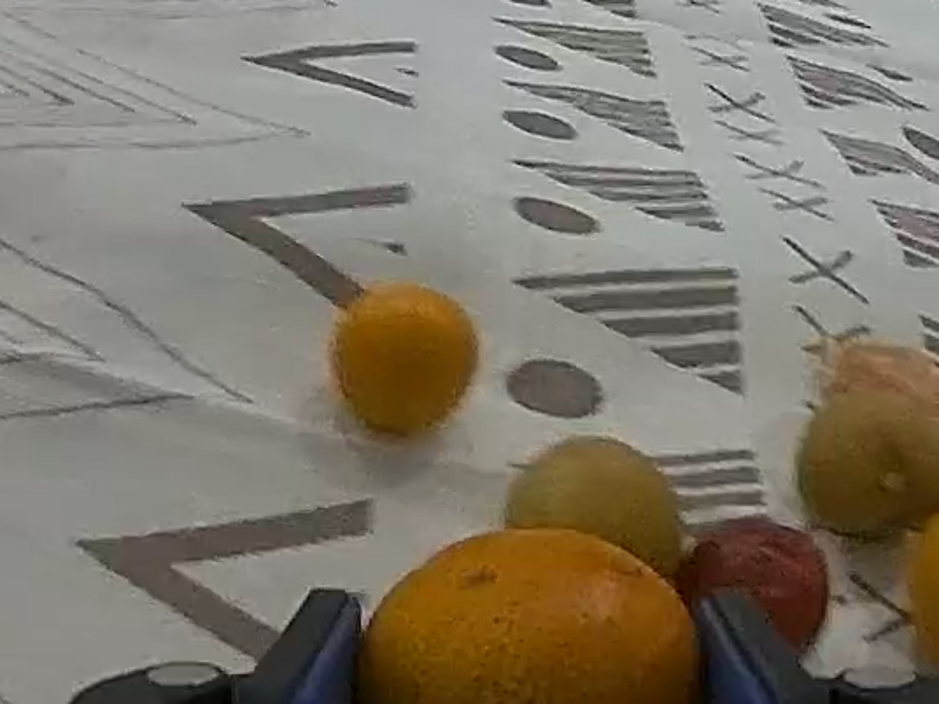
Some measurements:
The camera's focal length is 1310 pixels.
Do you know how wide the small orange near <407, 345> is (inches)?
1.0 in

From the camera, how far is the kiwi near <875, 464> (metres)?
0.226 m

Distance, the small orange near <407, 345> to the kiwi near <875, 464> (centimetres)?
8.5 cm

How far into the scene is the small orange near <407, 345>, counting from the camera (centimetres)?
21.7 cm

